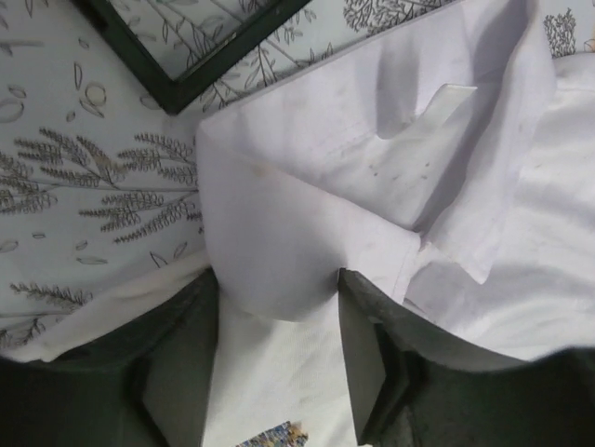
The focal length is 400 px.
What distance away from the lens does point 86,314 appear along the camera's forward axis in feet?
0.448

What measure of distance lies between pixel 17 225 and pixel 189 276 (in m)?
0.057

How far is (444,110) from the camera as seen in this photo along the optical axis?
0.573 feet

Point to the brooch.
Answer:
[270,437]

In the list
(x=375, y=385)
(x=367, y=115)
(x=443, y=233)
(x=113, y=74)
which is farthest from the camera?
(x=443, y=233)

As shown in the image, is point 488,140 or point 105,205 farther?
point 488,140

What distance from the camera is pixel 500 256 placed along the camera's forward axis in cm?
22.3

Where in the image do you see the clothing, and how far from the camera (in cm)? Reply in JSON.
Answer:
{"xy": [582, 196], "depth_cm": 23.8}

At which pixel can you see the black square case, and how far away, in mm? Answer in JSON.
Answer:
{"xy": [176, 96], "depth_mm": 124}

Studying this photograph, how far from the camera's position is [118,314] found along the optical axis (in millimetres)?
140

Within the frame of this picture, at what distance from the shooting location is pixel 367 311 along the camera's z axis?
0.100m

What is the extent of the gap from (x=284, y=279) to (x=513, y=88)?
128 millimetres

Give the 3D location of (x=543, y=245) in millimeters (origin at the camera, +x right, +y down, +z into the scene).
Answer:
(144, 13, 235)

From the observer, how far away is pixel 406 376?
6.8cm

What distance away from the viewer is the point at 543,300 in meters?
0.245

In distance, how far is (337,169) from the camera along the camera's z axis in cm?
16.2

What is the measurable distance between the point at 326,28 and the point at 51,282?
128 millimetres

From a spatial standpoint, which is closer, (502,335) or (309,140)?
(309,140)

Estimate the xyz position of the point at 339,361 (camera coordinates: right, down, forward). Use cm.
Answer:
(2.0, 6.7, 19.2)

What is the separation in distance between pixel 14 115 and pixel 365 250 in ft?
0.428
